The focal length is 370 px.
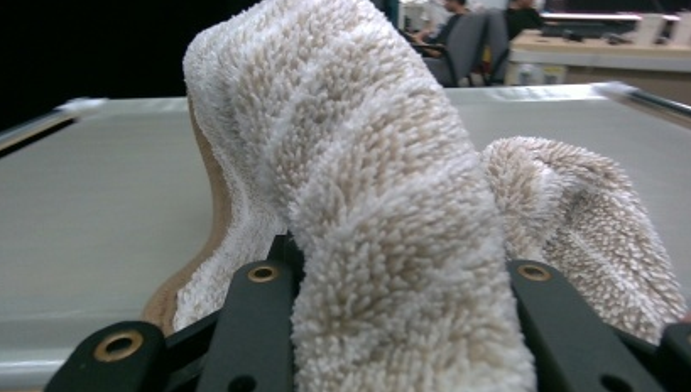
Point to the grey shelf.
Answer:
(92, 203)

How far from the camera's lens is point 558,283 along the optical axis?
0.072 metres

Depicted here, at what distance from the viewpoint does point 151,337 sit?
0.206ft

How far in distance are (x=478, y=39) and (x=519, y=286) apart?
12.024 ft

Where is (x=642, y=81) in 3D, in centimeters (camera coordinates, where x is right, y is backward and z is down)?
(101.3, -123.5, -38.9)

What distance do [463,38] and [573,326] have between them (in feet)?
11.472

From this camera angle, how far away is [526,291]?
2.73 inches

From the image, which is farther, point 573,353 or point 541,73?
point 541,73

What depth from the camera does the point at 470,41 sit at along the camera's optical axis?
3191 mm

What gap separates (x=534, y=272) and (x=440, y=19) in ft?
11.484

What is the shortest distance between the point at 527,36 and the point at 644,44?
393mm

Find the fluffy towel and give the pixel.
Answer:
[370, 203]

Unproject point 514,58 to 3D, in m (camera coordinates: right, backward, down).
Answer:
(0.637, -1.374, -0.520)

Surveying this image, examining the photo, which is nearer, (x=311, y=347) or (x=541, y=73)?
(x=311, y=347)

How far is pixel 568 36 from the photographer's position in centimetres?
140.8

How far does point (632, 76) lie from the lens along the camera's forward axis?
1.241m

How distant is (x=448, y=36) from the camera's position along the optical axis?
3077 millimetres

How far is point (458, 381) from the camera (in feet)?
0.182
